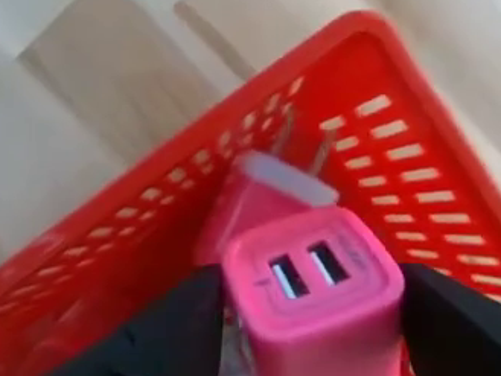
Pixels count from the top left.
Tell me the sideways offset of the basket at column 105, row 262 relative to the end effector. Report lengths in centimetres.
Close to 6.1 centimetres left.
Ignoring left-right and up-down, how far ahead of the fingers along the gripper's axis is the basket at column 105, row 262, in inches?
1.4 inches along the approach axis.
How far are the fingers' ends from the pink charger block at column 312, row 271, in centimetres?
The fingertips are 1.0 centimetres from the pink charger block at column 312, row 271.
